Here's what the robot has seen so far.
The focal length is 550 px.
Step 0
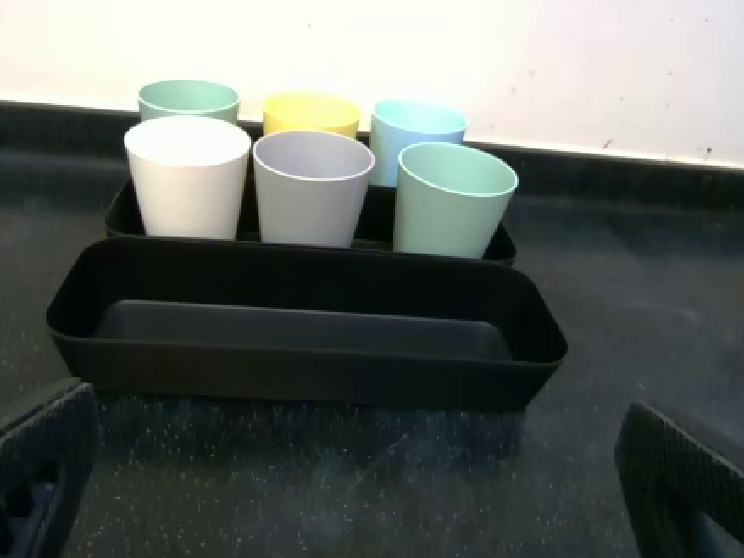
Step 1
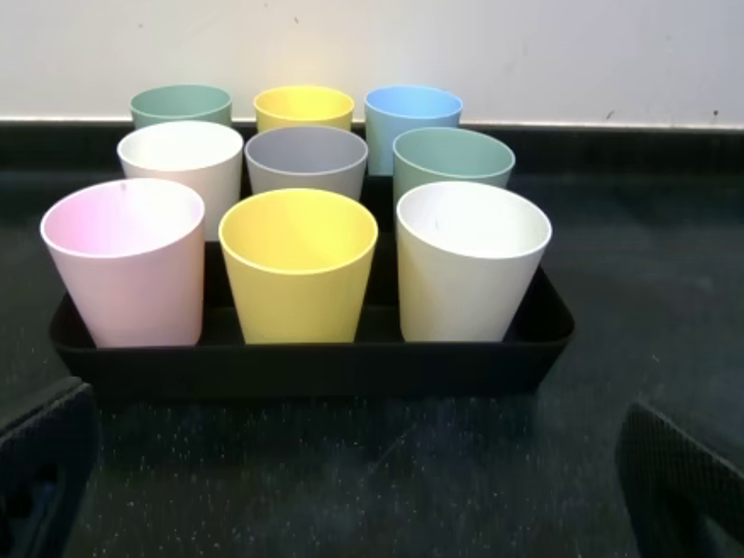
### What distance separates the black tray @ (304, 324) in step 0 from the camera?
Around 33.6 centimetres.

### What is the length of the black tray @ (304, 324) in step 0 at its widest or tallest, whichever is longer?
Estimated 26.4 centimetres.

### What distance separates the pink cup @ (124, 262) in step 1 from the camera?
Estimated at 24.7 centimetres.

